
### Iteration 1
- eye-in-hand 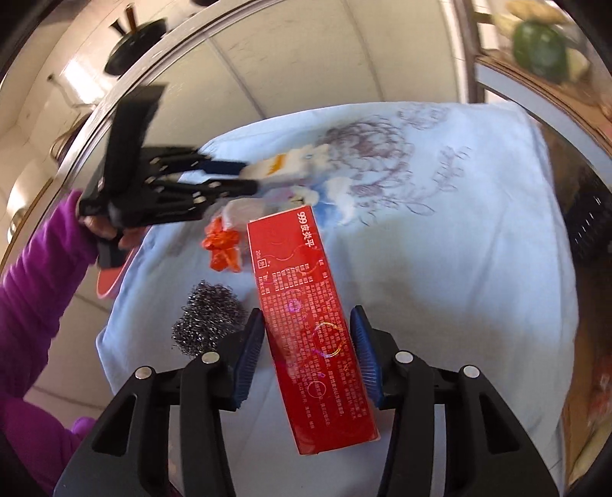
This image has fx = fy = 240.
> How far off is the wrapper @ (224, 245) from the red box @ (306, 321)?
Roughly 10.5 centimeters in a straight line.
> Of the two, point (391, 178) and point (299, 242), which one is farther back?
point (391, 178)
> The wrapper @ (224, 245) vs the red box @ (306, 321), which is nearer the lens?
Should be the red box.
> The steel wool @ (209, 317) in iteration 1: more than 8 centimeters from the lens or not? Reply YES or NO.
YES
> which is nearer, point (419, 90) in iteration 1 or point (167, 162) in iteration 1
Should be point (167, 162) in iteration 1.

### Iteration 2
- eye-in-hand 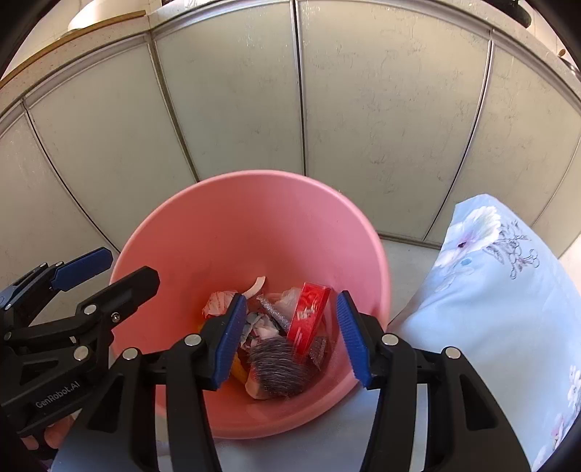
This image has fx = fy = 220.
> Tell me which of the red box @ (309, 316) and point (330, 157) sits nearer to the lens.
Going with the red box @ (309, 316).
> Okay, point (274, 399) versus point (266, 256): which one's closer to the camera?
The nearer one is point (274, 399).
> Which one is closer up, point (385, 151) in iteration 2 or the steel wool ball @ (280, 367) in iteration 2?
The closer one is the steel wool ball @ (280, 367) in iteration 2.
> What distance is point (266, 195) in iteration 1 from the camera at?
Approximately 24.5 centimeters.
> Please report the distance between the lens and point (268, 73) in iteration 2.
About 38.5 centimeters from the camera.
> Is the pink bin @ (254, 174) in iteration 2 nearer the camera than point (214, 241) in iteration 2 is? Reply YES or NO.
YES
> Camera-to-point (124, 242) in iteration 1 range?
It's roughly 19.8 centimeters from the lens.
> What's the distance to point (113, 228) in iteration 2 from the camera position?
Its depth is about 41.6 centimeters.
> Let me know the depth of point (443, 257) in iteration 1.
Roughly 13.8 centimeters from the viewpoint.
